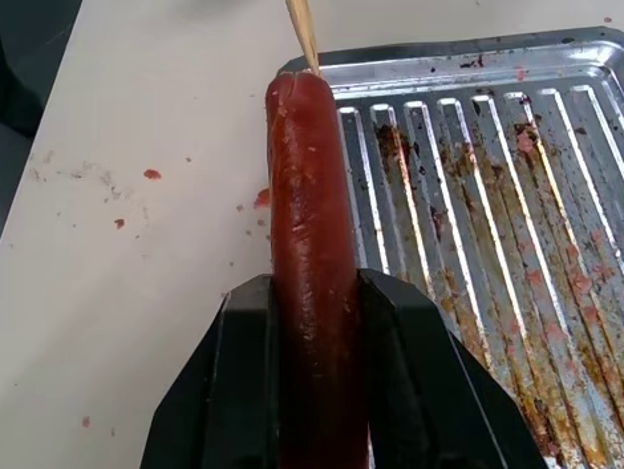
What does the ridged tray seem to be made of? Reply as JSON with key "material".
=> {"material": "metal"}
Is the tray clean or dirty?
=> Dirty, with stains and crumbs
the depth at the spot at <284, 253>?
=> About 90 mm from the camera.
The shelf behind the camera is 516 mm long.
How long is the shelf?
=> 516 mm
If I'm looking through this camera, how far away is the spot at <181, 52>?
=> Roughly 219 mm.
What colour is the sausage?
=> The sausage is red.
